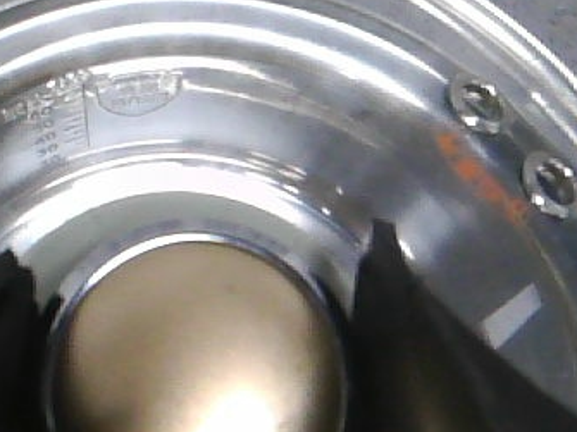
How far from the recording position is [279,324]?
109mm

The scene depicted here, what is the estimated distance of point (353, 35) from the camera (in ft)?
0.580

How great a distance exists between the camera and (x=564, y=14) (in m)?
0.434

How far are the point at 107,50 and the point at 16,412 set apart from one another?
87 millimetres

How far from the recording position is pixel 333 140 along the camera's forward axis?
0.183 metres

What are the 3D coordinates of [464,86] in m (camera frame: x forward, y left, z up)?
(0.179, -0.037, 0.027)

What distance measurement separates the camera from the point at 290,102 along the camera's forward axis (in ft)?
0.593

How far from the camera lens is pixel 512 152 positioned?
0.589ft

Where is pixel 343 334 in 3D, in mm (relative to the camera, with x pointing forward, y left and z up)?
(115, -7, -15)

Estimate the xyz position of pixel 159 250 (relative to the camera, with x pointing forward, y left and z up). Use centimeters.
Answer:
(11.1, 1.7, -0.5)

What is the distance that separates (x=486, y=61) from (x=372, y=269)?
82mm

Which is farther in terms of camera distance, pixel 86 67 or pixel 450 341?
pixel 86 67

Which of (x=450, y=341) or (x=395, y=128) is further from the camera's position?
(x=395, y=128)

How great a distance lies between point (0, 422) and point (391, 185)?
10.6cm

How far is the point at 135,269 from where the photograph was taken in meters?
0.109

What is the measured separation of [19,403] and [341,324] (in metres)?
0.043

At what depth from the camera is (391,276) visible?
0.113m

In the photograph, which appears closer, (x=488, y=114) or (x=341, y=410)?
(x=341, y=410)

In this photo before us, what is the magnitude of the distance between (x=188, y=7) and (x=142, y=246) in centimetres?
7.6

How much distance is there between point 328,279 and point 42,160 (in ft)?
0.269

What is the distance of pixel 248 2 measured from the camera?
173mm
